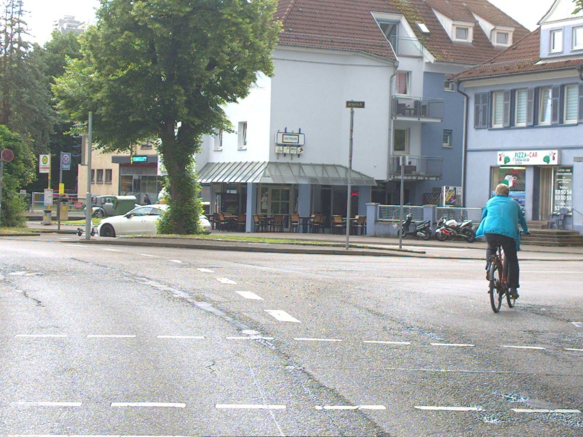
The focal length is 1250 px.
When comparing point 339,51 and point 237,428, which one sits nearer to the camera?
point 237,428

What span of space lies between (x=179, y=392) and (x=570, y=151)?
44.1 metres

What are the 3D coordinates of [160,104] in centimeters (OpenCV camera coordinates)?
(-421, -362, 3992)

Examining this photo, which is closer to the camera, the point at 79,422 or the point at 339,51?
the point at 79,422

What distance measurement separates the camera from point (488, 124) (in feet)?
185

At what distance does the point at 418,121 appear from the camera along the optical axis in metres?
61.3

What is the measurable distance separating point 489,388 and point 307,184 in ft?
175

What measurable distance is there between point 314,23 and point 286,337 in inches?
1915

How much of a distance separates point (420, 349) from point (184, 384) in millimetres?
3476

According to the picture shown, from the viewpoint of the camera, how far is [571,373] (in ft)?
36.9

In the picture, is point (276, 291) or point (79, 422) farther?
point (276, 291)

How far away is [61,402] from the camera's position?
883cm

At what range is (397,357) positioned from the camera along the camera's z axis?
39.0 ft

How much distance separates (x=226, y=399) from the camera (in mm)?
9127

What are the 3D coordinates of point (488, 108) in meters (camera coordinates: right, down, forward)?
(8.90, -4.94, 56.50)

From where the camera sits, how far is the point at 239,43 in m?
36.5

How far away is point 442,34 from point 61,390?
56.8 m

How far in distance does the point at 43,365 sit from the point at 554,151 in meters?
43.9

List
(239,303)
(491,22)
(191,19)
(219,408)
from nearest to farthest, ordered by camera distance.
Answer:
(219,408)
(239,303)
(191,19)
(491,22)

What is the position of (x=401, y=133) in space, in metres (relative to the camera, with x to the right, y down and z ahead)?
(5.34, -4.12, 60.77)

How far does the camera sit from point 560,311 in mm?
18059

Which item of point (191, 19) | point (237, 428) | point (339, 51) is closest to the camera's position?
point (237, 428)

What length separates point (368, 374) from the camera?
1062 cm
